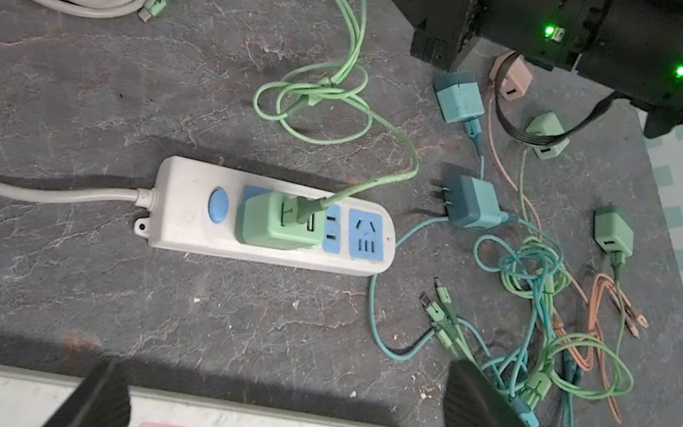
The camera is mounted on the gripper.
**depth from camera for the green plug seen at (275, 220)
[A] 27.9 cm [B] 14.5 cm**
A

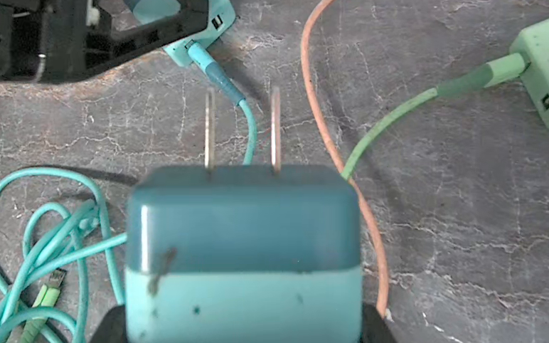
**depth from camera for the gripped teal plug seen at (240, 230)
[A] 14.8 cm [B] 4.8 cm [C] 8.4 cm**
C

